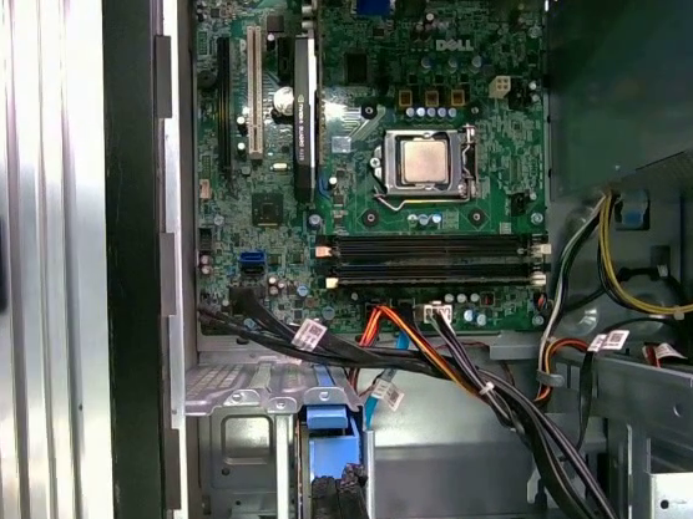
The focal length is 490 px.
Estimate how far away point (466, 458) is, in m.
0.365
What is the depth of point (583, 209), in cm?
35.6
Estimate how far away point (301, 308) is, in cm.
34.0
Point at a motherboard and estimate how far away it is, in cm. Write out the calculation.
Pixel: (372, 143)
Opposite edges: (198, 166), (545, 166)
Size in the image = 545 - 198 = 347 px
Real size ≈ 24.3 cm
Distance from the camera = focal length * real size / size in the image = 490 * 24.3 / 347 = 34.3 cm
